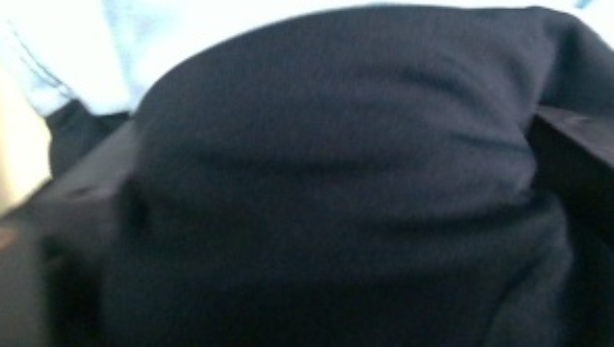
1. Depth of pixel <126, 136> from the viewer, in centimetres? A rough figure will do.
roughly 9 centimetres
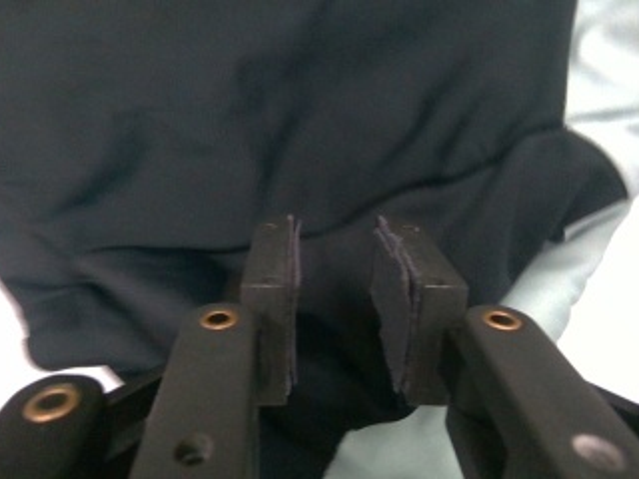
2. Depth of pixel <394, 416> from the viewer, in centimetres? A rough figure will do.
roughly 12 centimetres
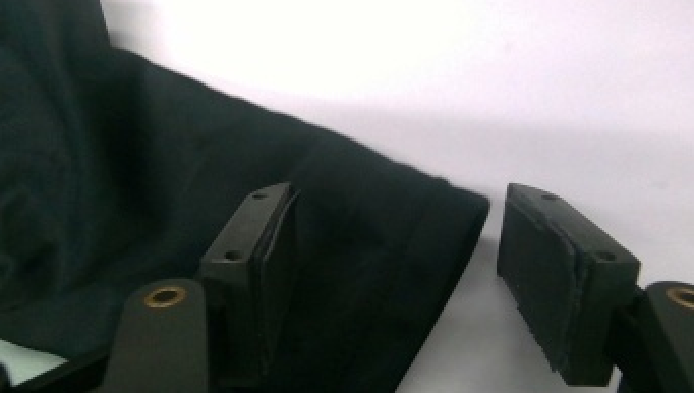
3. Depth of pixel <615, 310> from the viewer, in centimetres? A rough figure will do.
roughly 7 centimetres
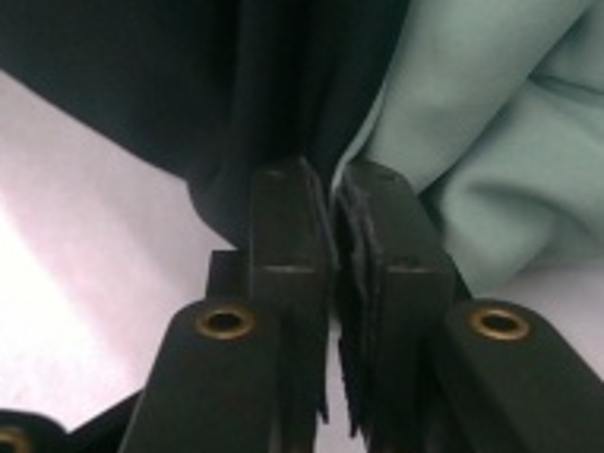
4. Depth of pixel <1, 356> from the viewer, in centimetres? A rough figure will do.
roughly 13 centimetres
